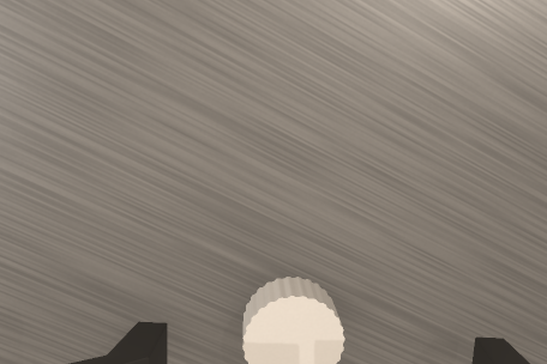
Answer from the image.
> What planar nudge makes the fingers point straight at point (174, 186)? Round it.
left: 4 centimetres and up: 5 centimetres
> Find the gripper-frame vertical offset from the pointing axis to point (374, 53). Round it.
up: 8 centimetres
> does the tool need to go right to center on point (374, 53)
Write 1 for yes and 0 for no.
1
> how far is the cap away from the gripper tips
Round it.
1 centimetre
